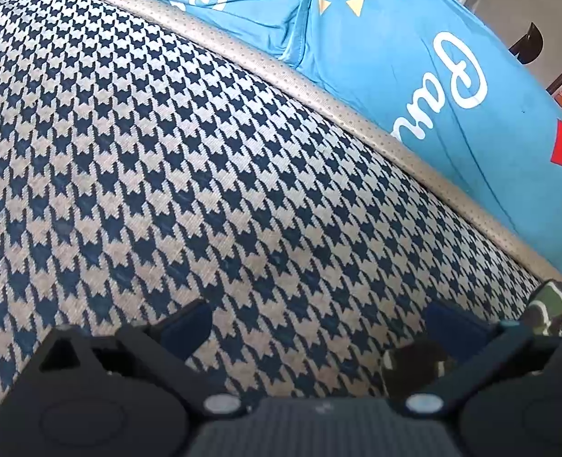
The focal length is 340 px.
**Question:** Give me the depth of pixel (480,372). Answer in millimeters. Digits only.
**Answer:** 59

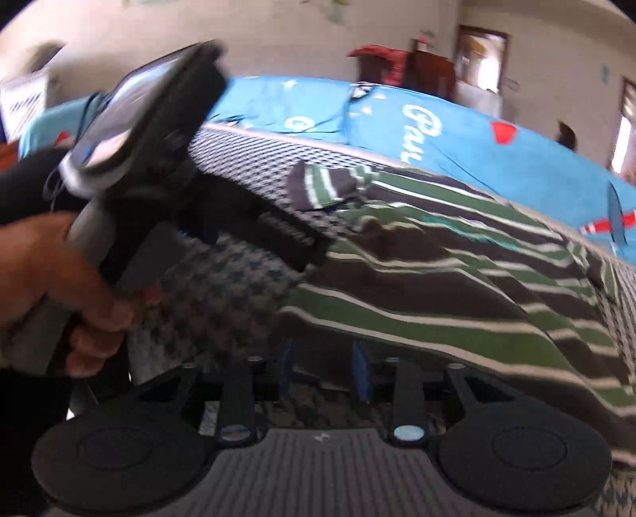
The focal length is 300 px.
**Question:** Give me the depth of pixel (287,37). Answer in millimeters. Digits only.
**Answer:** 1375

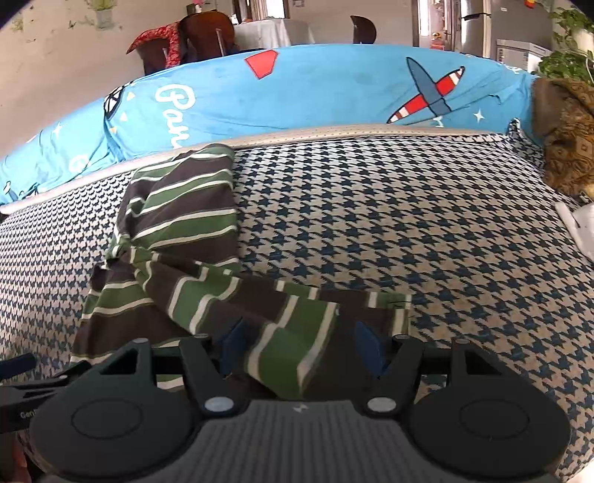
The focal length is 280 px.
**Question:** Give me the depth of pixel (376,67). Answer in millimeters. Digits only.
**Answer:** 390

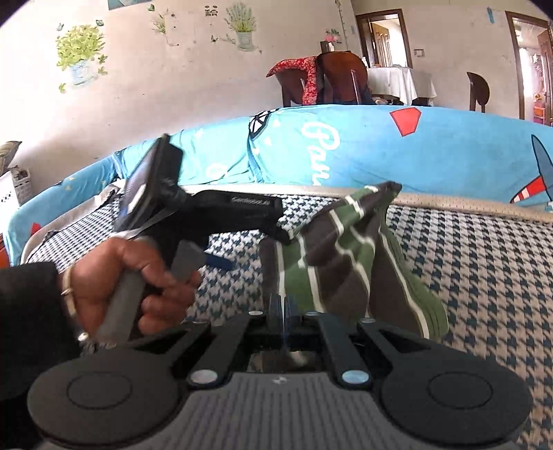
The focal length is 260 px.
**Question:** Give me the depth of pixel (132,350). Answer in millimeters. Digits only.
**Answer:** 60

